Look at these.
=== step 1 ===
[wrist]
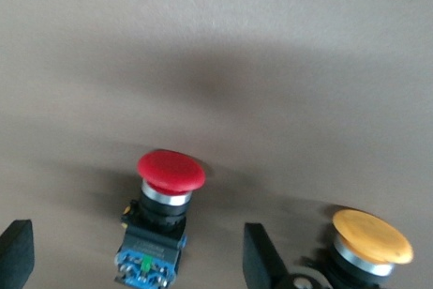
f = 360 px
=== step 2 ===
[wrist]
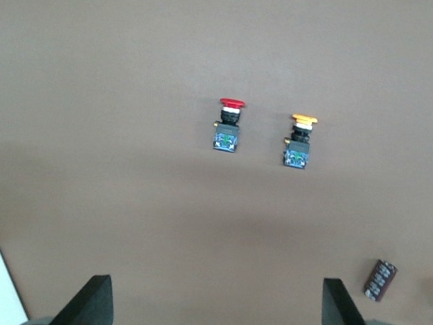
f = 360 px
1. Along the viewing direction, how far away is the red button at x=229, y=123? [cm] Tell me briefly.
Around 55.2 cm.
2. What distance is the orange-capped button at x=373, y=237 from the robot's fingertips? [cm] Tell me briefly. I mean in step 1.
roughly 12.7 cm
